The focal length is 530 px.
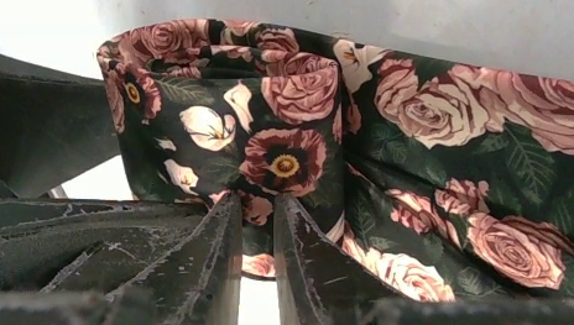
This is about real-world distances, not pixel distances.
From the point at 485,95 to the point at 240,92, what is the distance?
58 millimetres

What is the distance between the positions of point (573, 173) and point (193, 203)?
9.6 centimetres

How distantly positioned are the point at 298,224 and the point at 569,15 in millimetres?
72

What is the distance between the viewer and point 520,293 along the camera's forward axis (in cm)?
13.8

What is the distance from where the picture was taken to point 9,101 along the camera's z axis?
0.625 ft

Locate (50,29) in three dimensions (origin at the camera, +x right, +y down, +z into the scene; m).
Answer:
(-0.130, -0.073, 0.281)

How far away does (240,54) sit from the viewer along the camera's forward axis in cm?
16.8

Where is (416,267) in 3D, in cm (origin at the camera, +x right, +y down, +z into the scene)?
(3.6, 3.0, 15.5)

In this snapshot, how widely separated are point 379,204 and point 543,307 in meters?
0.122

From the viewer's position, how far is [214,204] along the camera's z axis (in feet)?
0.451

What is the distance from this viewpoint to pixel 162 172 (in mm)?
153

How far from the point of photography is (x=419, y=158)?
0.477 ft

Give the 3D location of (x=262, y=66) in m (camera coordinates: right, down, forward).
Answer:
(-0.008, -0.030, 0.162)

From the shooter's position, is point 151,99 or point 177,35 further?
point 177,35

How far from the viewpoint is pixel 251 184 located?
14.5cm

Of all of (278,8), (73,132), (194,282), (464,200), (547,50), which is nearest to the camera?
(194,282)

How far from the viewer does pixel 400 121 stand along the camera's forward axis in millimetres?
143

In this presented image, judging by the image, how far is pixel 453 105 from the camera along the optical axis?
13.0 cm

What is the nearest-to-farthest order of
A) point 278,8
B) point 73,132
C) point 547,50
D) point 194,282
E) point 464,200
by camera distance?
1. point 194,282
2. point 547,50
3. point 464,200
4. point 278,8
5. point 73,132

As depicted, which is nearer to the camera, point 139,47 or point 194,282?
point 194,282

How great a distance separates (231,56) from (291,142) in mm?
46

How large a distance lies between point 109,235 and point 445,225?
0.090m

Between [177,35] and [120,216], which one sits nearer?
[120,216]
